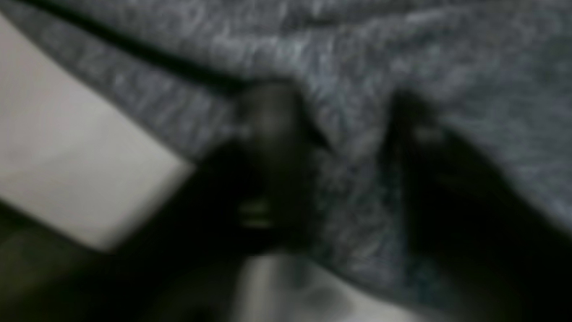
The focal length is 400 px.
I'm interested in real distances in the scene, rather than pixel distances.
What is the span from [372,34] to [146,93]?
66 mm

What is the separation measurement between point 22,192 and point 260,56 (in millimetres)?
82

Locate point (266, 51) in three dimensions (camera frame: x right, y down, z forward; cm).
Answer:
(-0.5, -3.0, 11.1)

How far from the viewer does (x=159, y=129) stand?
11.9cm

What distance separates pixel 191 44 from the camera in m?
0.115

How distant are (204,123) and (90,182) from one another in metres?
0.043

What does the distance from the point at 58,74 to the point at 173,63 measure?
0.037m

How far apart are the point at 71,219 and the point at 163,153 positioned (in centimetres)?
3.6

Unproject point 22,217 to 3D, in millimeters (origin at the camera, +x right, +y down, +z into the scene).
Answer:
(-75, 16, 128)

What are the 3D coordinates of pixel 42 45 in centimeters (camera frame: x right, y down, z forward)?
(-6.9, -3.4, 12.6)

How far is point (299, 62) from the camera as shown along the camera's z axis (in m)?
0.109

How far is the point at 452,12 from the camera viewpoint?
0.348 feet

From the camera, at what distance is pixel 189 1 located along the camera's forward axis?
0.383ft

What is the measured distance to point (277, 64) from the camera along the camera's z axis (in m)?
0.110

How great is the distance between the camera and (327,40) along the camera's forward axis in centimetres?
11.0

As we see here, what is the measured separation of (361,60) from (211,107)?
0.044m

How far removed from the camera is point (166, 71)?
11.8cm

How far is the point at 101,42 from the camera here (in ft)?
0.394
